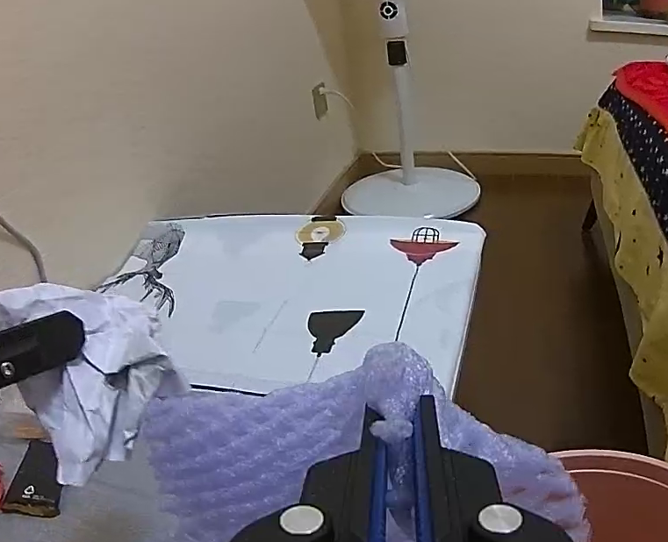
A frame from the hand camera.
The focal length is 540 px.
<question>Looking at this photo, what's the depth of the spot at column 441, row 26?</question>
<answer>57.0 inches</answer>
<question>How far does the spot at column 348, row 124 lie from the point of view of this shot?</question>
<answer>64.3 inches</answer>
<question>Which is nearer in depth, the spot at column 41, row 97 or the spot at column 265, row 379?</question>
<answer>the spot at column 265, row 379</answer>
<question>Depth reading at the spot at column 377, row 524?</question>
<answer>3.2 inches</answer>
<question>Can you tell how far the spot at column 269, row 264 is from the camera?</question>
<answer>25.3 inches</answer>
<question>3 inches — is the spot at column 294, row 450 closer than that to the camera?</question>
<answer>nope</answer>
<question>The spot at column 348, row 124 and the spot at column 265, row 379: distance?</question>
<answer>50.9 inches</answer>
